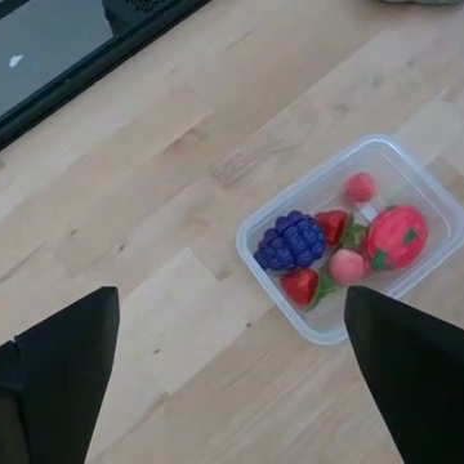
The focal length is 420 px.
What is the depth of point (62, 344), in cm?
7.3
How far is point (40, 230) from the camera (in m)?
0.409
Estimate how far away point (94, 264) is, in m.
0.397
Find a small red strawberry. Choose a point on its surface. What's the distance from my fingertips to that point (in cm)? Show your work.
Where the fingertips would meet: pixel (236, 308), depth ≈ 11.0 cm
Small red strawberry: pixel (304, 285), depth ≈ 35.8 cm
Ahead = object depth − fingertip depth = 35.8 − 11.0 = 24.8 cm
Right of the fingertips ≈ 8.1 cm
Down from the fingertips ≈ 2.4 cm
Straight-line distance = √(ahead² + right² + down²) = √(24.8² + 8.1² + 2.4²) = 26.2 cm
